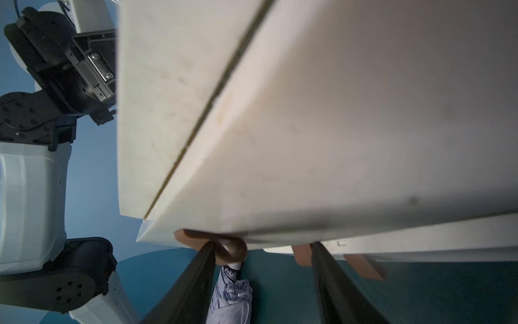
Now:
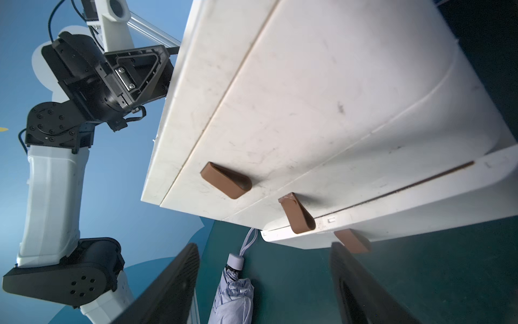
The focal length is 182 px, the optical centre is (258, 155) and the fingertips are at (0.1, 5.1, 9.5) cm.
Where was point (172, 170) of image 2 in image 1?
[146, 197]
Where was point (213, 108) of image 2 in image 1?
[184, 137]
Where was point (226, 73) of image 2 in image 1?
[196, 90]
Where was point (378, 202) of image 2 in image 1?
[404, 233]
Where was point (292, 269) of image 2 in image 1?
[292, 272]
